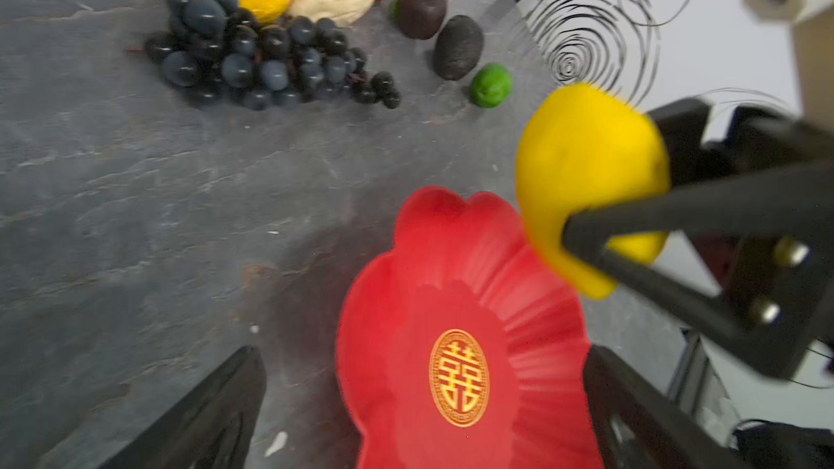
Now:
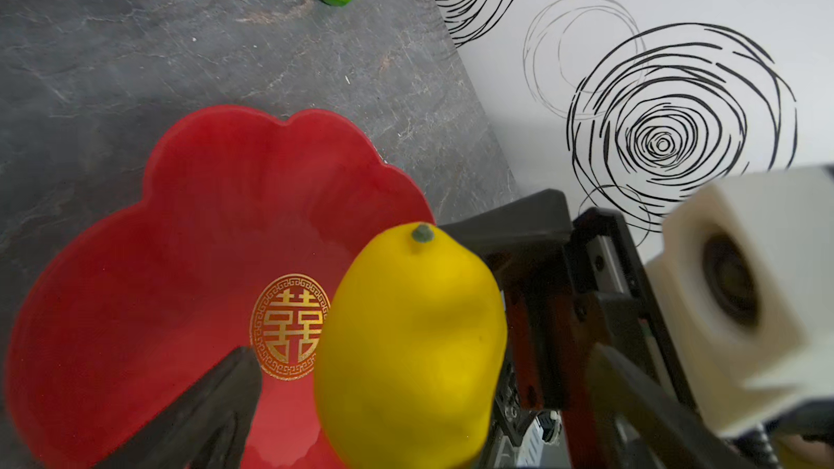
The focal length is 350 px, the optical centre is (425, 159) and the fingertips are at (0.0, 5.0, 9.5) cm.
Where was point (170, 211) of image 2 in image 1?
[401, 258]
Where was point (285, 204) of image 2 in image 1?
[455, 266]
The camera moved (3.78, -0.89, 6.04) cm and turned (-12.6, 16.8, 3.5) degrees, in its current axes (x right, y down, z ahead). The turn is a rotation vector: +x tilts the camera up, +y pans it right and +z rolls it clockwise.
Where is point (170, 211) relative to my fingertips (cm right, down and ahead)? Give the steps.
Match in image 1: (401, 258)
Lens distortion: small
With the camera's turn undone = (401, 258) rotated by (12.6, -16.8, -3.5) degrees = (299, 186)
Parallax in x = 299 - 170 = 129 px
Pixels from centre = 299 - 425 = -126 px
Depth = (focal length × move right - pixels from centre × move ahead) / parallax = (350 × 3.78 - (-126) × 6.04) / 129 = (1323 - (-761.04)) / 129 = 2084.04 / 129 = 16.2 cm
Right of the camera ≈ -11.8 cm
Down from the camera ≈ 2.2 cm
From the fingertips = (right, down, depth) - fingertips = (-11.8, 2.2, 16.2) - (0.0, 5.0, 9.5) = (-11.8, -2.8, 6.7) cm
Between the fingers? no
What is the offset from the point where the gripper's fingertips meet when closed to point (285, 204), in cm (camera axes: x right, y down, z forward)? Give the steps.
Match in image 1: (455, 266)
Lens distortion: small
With the camera's turn undone = (455, 266) rotated by (12.6, -16.8, -3.5) degrees = (356, 188)
Parallax in x = 356 - 285 = 71 px
Pixels from centre = 356 - 425 = -69 px
Depth = (focal length × move right - pixels from centre × move ahead) / parallax = (350 × 3.78 - (-69) × 6.04) / 71 = (1323 - (-416.76)) / 71 = 1739.76 / 71 = 24.5 cm
Right of the camera ≈ -9.8 cm
Down from the camera ≈ 2.9 cm
From the fingertips = (right, down, depth) - fingertips = (-9.8, 2.9, 24.5) - (0.0, 5.0, 9.5) = (-9.8, -2.1, 15.0) cm
Between the fingers? no
